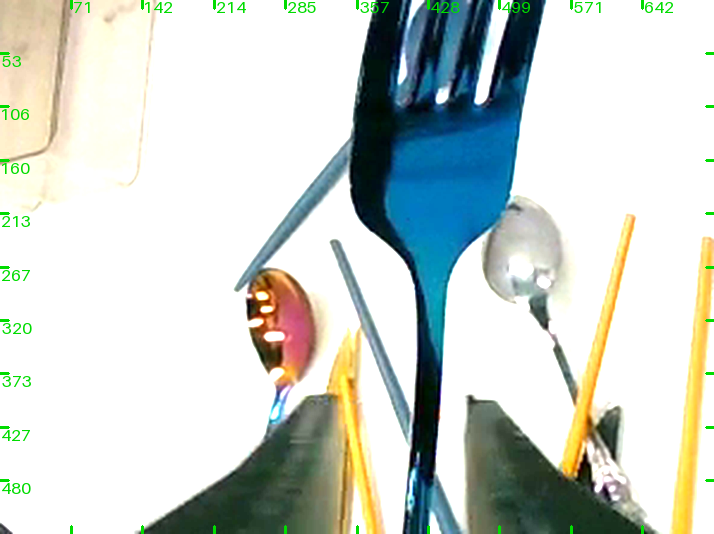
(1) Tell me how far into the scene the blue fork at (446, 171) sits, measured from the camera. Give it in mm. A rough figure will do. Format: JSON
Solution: {"result_mm": 145}
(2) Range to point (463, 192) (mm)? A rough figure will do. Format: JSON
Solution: {"result_mm": 146}
